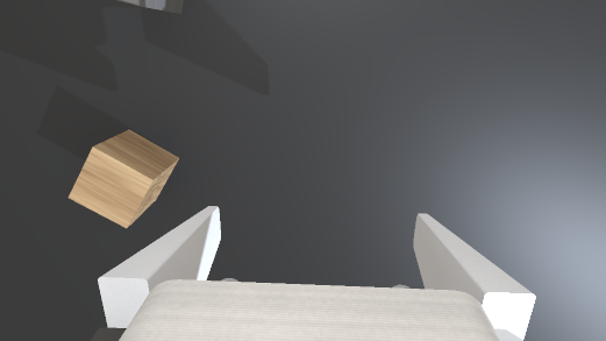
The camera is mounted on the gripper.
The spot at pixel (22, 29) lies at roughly 167 mm from the camera.
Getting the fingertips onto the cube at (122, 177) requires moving 90 mm left, 4 mm up and 30 mm forward.
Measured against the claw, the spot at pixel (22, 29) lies left.
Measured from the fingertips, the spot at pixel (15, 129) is 175 mm away.
